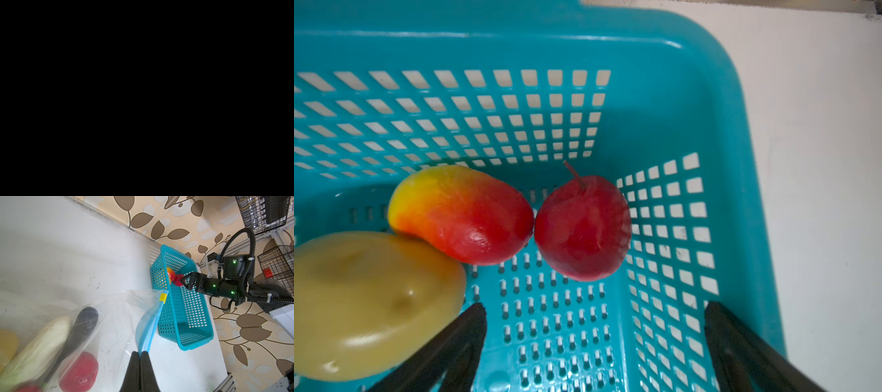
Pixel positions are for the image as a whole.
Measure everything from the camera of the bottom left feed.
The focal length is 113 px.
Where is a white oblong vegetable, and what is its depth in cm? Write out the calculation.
Position in the image: (36, 350)
Opposite edges: (25, 347), (47, 368)
Span in pixels = √((47 - 25)² + (368 - 347)²) = 30 px
Physical span ≈ 5.0 cm
Distance from the camera = focal length × physical span / span in pixels = 113 × 5.0 / 30 = 18.8 cm
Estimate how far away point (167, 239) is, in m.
0.629
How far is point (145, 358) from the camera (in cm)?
8.2
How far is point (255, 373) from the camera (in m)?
0.641
